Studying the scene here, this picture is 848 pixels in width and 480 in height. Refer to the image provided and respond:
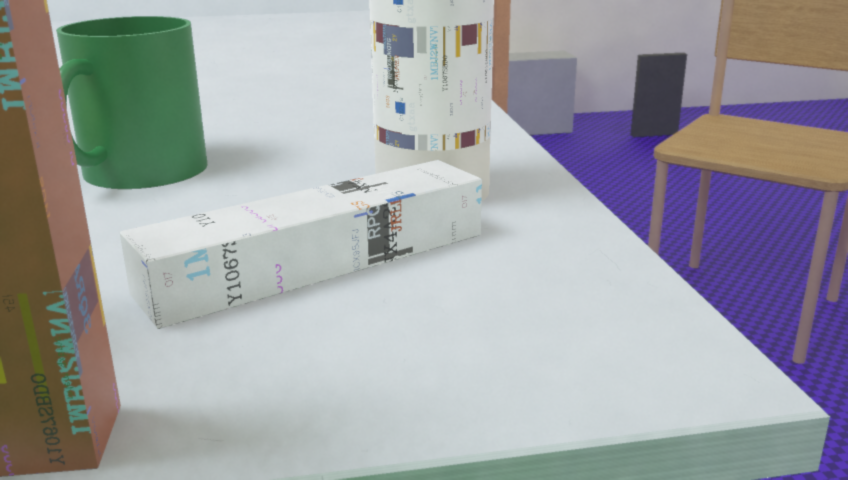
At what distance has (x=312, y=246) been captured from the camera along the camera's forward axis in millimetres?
425

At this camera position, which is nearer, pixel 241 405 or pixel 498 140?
pixel 241 405

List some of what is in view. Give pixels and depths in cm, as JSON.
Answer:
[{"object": "mug", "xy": [133, 100], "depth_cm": 54.7}]

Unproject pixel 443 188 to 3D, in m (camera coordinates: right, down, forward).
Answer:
(0.011, -0.029, 0.462)

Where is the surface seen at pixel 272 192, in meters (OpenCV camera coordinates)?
(-0.102, -0.032, 0.561)

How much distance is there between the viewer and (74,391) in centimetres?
28.5

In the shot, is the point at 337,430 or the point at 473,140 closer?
the point at 337,430

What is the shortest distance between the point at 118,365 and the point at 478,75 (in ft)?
0.875

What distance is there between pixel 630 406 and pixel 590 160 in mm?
3158

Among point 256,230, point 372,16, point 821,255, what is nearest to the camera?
point 256,230

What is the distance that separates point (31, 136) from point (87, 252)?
0.062 metres

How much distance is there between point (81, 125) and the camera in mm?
561

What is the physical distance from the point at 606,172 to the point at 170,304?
3.011 meters

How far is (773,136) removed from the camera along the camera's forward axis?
6.889 ft

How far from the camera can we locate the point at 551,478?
314mm

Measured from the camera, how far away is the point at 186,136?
22.75 inches

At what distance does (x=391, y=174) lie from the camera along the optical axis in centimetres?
48.3

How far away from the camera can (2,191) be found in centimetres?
25.5
